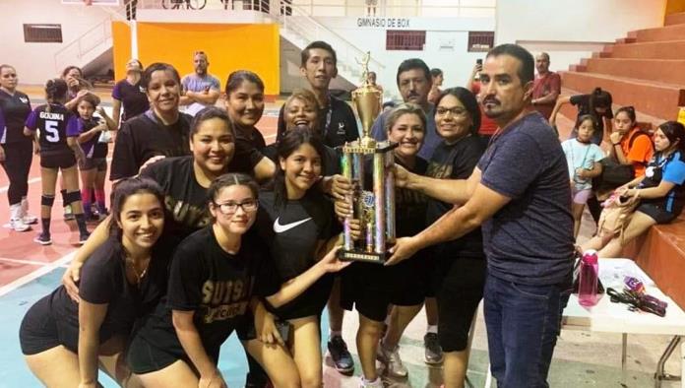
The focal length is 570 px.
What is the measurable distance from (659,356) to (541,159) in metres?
2.42

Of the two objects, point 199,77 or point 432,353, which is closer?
point 432,353

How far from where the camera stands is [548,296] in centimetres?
223

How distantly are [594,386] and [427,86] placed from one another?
6.86 feet

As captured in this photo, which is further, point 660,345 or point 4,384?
point 660,345

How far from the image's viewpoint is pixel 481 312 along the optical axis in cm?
455

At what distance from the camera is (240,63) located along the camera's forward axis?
19219 mm

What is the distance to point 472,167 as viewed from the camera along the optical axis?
2.74m

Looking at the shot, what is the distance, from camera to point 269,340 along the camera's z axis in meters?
2.70

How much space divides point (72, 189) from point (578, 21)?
15559 millimetres

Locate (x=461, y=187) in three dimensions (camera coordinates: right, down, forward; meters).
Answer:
(0.52, -0.03, 2.50)

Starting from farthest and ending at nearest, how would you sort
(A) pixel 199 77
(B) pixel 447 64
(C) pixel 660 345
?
(B) pixel 447 64 → (A) pixel 199 77 → (C) pixel 660 345

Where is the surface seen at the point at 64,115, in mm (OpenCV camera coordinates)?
(-2829, -796, 5758)

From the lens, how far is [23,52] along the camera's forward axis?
73.8 ft

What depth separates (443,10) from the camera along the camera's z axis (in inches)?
826

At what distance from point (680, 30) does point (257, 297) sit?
10.1m

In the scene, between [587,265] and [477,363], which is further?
[477,363]

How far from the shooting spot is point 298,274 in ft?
8.94

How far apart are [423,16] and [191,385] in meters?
19.6

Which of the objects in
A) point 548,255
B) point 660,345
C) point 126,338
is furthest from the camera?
point 660,345

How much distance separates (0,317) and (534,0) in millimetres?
16604

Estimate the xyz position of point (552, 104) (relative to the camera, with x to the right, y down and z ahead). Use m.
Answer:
(2.92, -1.24, 7.87)

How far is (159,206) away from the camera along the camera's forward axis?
239 centimetres
